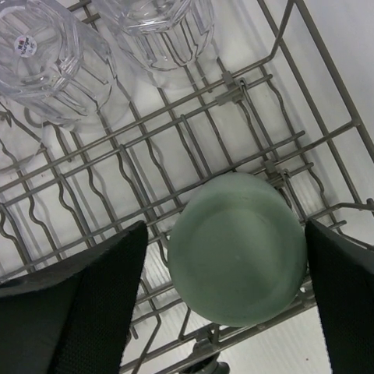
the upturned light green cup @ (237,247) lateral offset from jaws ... 0.6 centimeters to the right
